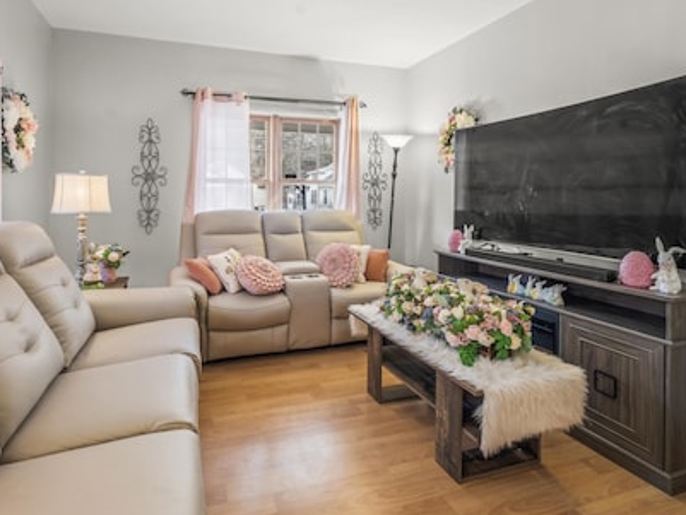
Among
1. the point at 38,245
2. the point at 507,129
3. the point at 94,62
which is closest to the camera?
the point at 38,245

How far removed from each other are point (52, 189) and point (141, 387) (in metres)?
2.73

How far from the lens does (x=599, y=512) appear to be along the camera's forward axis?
170 centimetres

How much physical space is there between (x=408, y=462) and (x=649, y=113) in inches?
74.8

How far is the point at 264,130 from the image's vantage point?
13.2 feet

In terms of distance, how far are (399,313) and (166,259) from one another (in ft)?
7.93

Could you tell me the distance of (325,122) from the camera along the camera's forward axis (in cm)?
422

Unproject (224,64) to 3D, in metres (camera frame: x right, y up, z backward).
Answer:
(-1.10, 1.78, -3.69)

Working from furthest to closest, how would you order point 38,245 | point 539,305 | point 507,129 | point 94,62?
point 94,62
point 507,129
point 539,305
point 38,245

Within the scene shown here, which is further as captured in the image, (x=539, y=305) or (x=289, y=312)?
(x=289, y=312)

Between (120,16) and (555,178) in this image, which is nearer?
(555,178)

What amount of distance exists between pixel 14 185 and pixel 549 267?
3.31 metres

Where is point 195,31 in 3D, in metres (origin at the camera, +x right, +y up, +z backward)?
(-1.23, 1.87, -3.28)

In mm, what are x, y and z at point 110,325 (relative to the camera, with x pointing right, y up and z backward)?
(-1215, -347, -2144)

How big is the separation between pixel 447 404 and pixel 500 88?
2.42m

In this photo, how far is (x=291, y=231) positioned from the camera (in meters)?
3.72

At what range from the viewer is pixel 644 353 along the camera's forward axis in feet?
6.16

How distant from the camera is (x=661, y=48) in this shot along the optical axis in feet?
7.19

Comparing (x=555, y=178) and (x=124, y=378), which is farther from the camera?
(x=555, y=178)

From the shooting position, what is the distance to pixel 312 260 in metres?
3.69

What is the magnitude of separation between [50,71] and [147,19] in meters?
0.95

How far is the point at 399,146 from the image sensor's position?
4.09 m

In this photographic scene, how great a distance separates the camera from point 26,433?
121 centimetres
